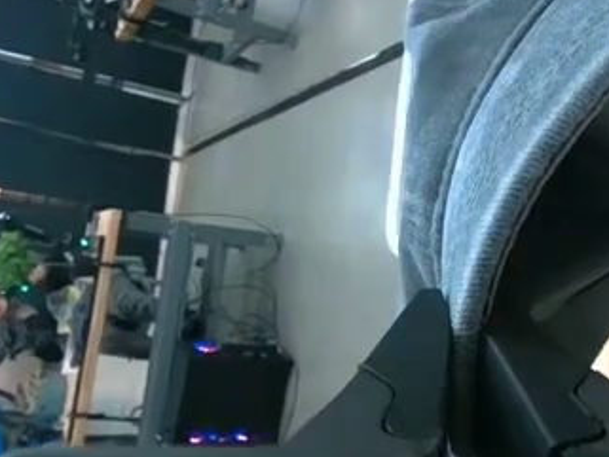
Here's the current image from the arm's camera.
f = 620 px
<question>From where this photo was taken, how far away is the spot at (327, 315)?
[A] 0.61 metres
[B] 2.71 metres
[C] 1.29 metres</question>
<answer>B</answer>
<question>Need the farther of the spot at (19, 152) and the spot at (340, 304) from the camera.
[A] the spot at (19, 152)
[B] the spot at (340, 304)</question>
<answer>A</answer>
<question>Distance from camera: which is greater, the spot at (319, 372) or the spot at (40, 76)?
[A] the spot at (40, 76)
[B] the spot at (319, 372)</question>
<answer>A</answer>
